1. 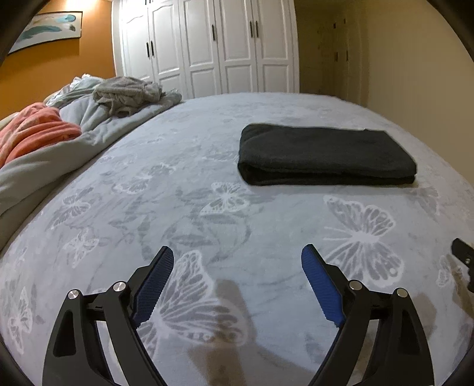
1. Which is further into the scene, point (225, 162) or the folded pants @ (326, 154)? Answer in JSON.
{"value": "point (225, 162)"}
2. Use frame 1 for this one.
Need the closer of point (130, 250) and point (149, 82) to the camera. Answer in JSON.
{"value": "point (130, 250)"}
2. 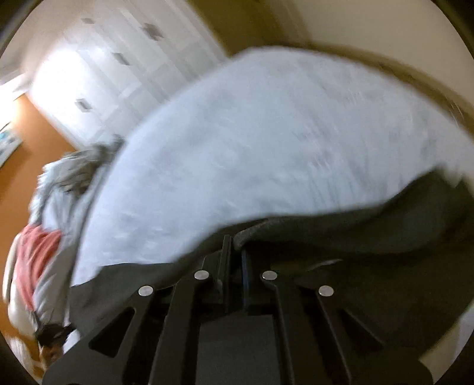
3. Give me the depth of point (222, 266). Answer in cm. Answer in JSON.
{"value_cm": 9.0}
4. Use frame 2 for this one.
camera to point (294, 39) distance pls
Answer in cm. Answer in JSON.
{"value_cm": 222.8}
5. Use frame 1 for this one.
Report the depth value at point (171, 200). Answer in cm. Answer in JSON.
{"value_cm": 25.7}
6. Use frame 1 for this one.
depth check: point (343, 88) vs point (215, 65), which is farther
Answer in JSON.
{"value": "point (343, 88)"}
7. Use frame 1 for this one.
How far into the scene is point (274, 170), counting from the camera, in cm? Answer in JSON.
{"value_cm": 25.1}
